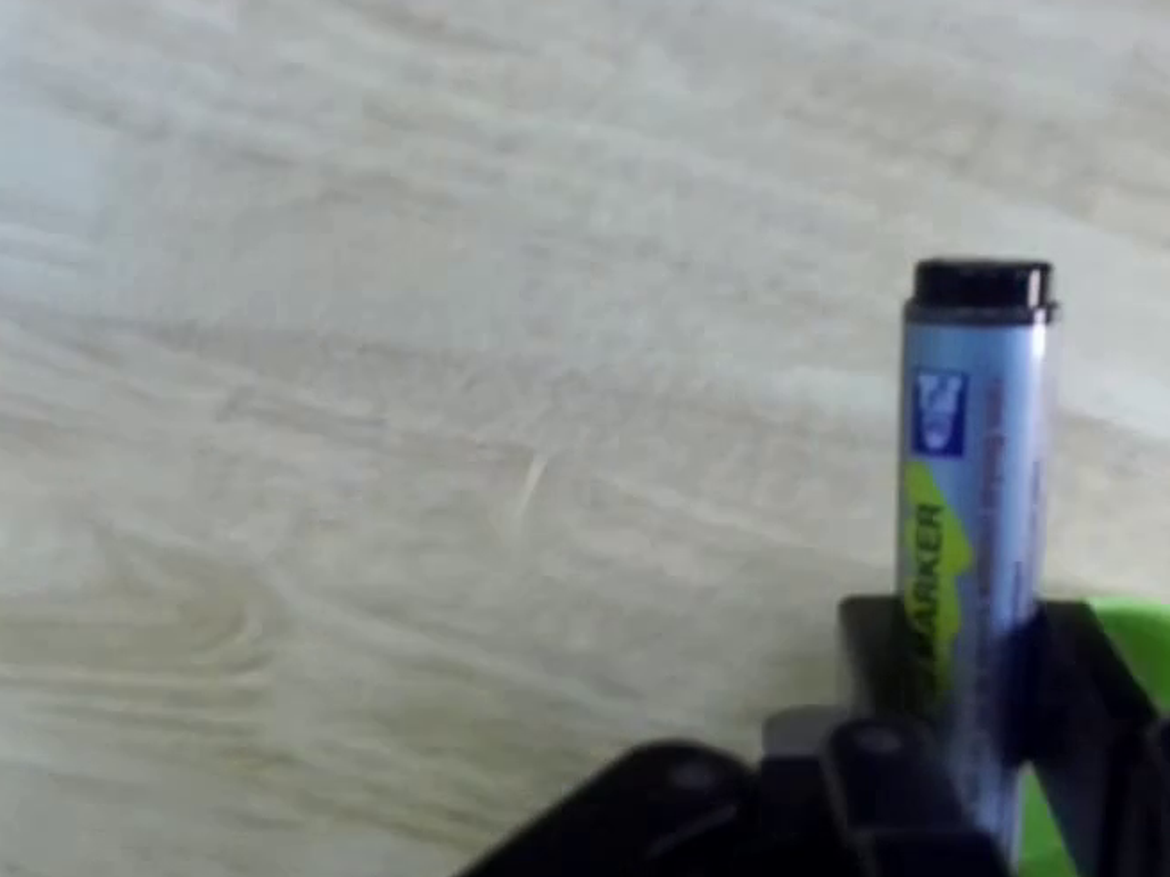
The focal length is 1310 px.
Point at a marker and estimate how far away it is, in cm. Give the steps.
Pixel: (974, 334)
Endpoints: (898, 552), (1041, 559)
Size in pixels = sqrt((1041 - 898)^2 + (559 - 552)^2) = 143 px
Actual size ≈ 1.7 cm
Distance from the camera = focal length * actual size / size in pixels = 1310 * 1.7 / 143 = 15.6 cm
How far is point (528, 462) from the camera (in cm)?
35.8
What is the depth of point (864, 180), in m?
0.360
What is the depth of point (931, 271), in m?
0.154
